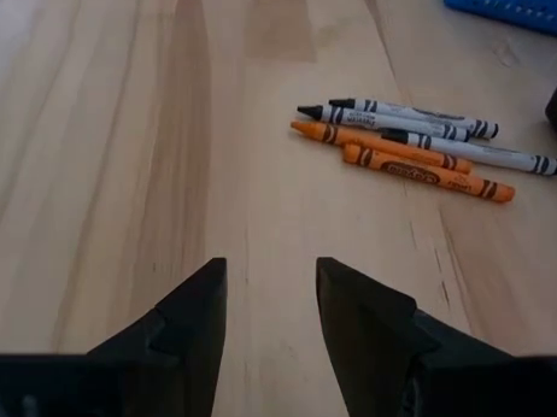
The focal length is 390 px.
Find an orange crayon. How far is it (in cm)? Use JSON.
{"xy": [488, 189], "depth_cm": 18.8}
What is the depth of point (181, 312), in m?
0.071
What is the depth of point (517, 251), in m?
0.177
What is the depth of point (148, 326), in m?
0.066
